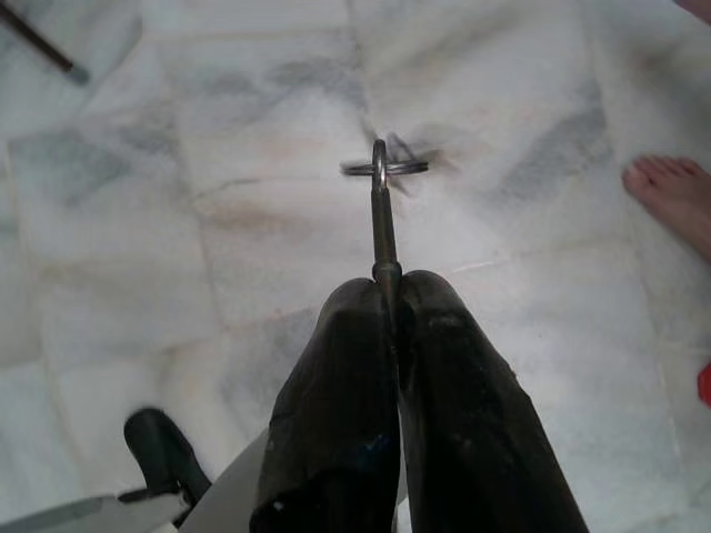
Question: Tell me the distance between the camera and the spot at (51, 441). [cm]
Answer: From the lens, the spot at (51, 441) is about 65.3 cm away.

Question: How far off is the spot at (51, 441) from the spot at (657, 242)? [cm]
Answer: The 3D distance between the spot at (657, 242) and the spot at (51, 441) comes to 92.5 cm.

Question: Estimate the distance between the camera and the spot at (699, 503). [cm]
Answer: The distance from the camera to the spot at (699, 503) is 60.7 cm.

Question: please estimate depth for the spot at (657, 242)
[cm]
Answer: Seen from the camera, the spot at (657, 242) lies at a depth of 62.4 cm.

Question: I want to know how far the spot at (48, 388) is from the camera. [cm]
Answer: Along the camera's viewing axis, the spot at (48, 388) is 65.7 cm out.

Question: What is the depth value of the spot at (576, 322)? [cm]
Answer: The spot at (576, 322) has a depth from the camera of 62.3 cm.

Question: Camera distance of the spot at (94, 392)? [cm]
Answer: Seen from the camera, the spot at (94, 392) lies at a depth of 65.1 cm.

Question: Find the depth of the spot at (577, 243). [cm]
Answer: From where the picture was taken, the spot at (577, 243) is about 62.6 cm away.

